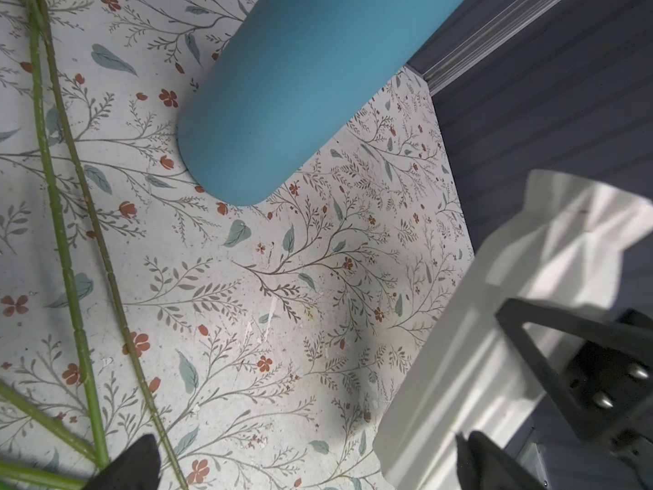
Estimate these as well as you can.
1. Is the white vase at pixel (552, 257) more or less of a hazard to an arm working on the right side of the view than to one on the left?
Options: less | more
more
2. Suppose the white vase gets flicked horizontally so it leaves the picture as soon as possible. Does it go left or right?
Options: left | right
right
